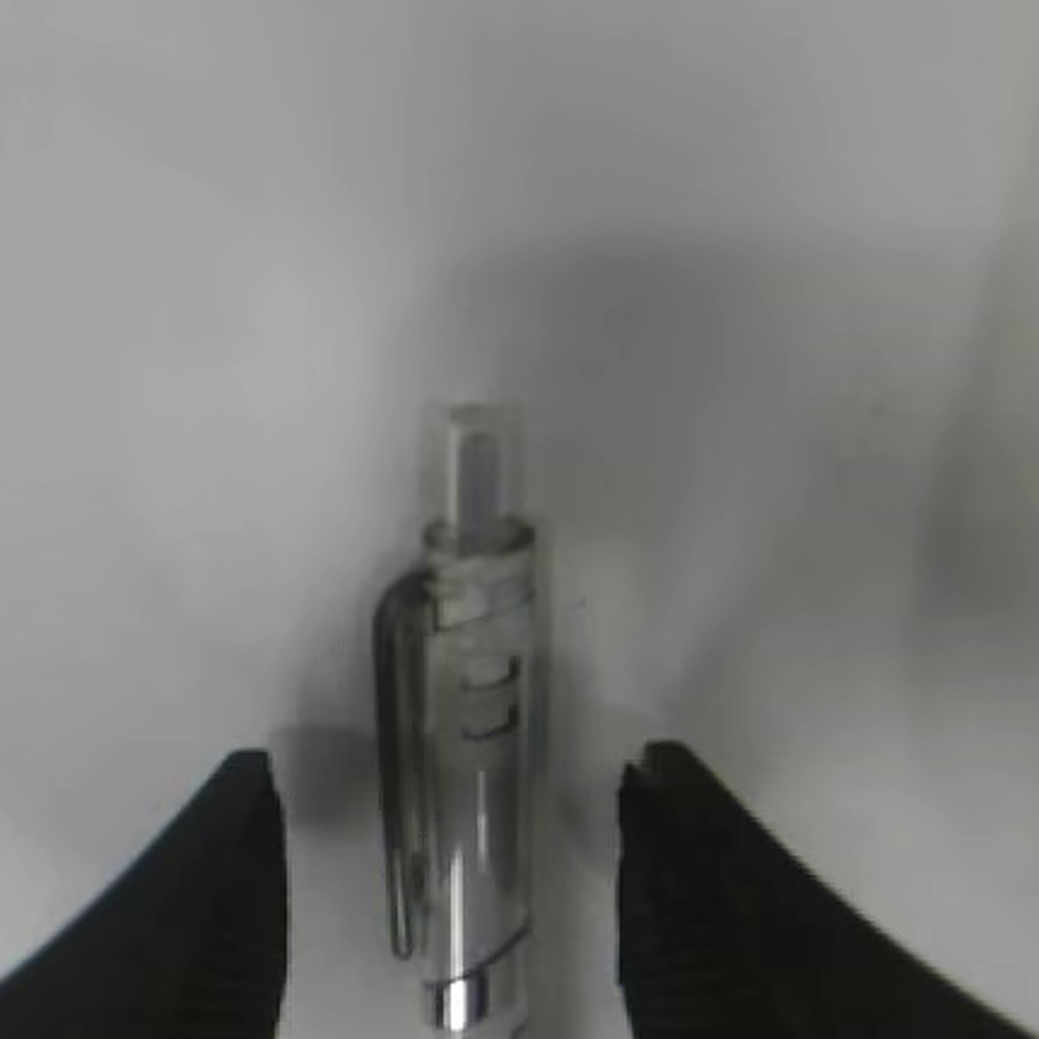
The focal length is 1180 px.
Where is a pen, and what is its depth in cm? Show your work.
Pixel: (459, 688)
Edges: (382, 783), (532, 780)
Size in the image = sqrt((532 - 382)^2 + (783 - 780)^2) = 150 px
Physical size: about 1.5 cm
Distance from the camera = focal length * physical size / size in the image = 1180 * 1.5 / 150 = 11.8 cm
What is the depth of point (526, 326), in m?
0.111
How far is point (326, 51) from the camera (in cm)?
10.6
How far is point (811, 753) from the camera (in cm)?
12.1
